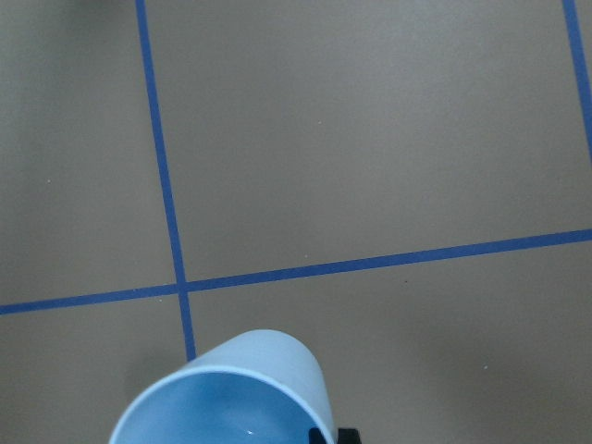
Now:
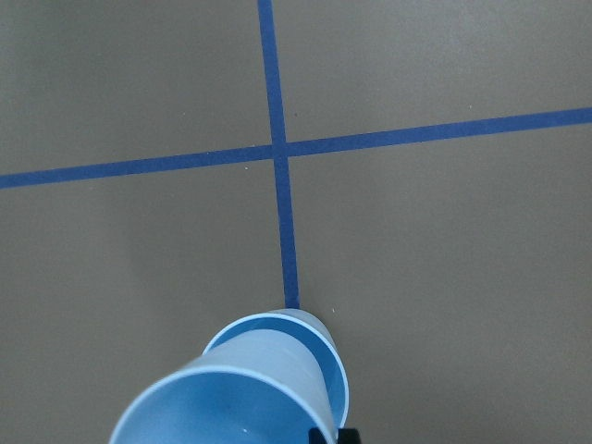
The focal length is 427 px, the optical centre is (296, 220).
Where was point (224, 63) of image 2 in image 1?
[141, 227]
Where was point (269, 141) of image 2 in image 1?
[174, 281]
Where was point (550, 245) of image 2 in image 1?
[364, 352]
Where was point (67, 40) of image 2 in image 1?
[35, 211]
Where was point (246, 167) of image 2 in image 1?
[160, 300]
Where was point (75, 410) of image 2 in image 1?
out of view
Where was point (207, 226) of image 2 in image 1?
[137, 341]
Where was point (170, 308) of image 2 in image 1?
[116, 398]
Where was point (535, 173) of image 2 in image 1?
[351, 302]
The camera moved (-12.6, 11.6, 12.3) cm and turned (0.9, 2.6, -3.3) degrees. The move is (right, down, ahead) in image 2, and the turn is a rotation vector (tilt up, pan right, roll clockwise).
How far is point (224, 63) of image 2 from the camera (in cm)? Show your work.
Match in image 1: (141, 227)
Lens distortion: small
With the camera's turn undone = (141, 227) rotated by (-0.9, -2.6, 3.3) degrees = (118, 224)
Shift in y = 224 - 63 = 161 px
Pixels from centre = 224 - 220 = 4 px
Depth = (focal length * move down - pixels from centre * move ahead) / shift = (427 * 11.6 - 4 * 12.3) / 161 = (4953.2 - 49.2) / 161 = 4904 / 161 = 30.5 cm
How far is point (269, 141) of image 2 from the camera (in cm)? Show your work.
Match in image 1: (174, 281)
Lens distortion: small
With the camera's turn undone = (174, 281) rotated by (-0.9, -2.6, 3.3) degrees = (149, 281)
Shift in y = 281 - 141 = 140 px
Pixels from centre = 281 - 220 = 61 px
Depth = (focal length * move down - pixels from centre * move ahead) / shift = (427 * 11.6 - 61 * 12.3) / 140 = (4953.2 - 750.3) / 140 = 4202.9 / 140 = 30.0 cm
